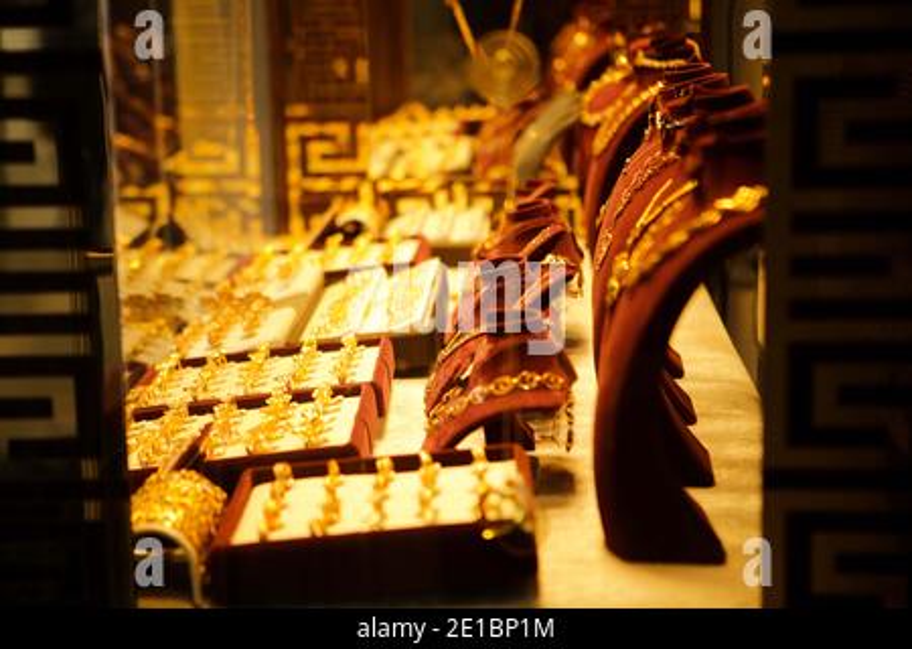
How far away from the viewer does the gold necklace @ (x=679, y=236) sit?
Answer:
1.40 m.
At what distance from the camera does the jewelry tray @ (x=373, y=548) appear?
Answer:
1.37 m.
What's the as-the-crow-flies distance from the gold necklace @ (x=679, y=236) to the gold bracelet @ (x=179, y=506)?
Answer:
0.33 m.
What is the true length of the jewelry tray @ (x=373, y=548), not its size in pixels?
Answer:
0.19 m.
